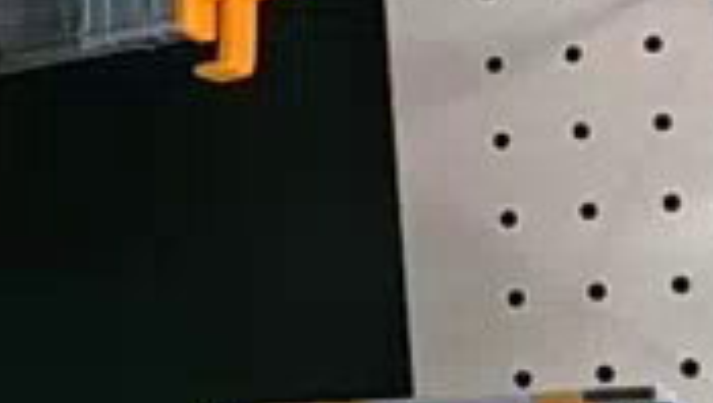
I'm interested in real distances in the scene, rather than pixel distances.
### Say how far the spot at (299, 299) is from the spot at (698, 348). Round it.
0.16m

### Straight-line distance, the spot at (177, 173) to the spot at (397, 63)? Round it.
0.11m

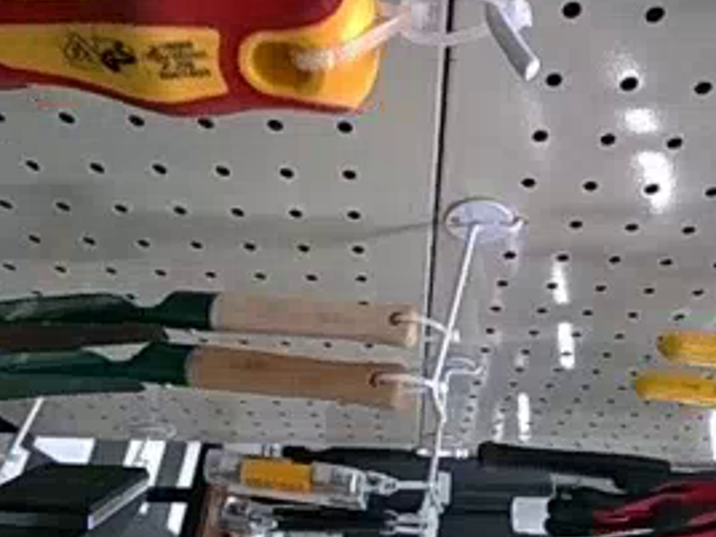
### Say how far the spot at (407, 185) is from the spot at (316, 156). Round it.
0.04m

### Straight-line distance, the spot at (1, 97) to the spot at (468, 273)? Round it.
0.23m

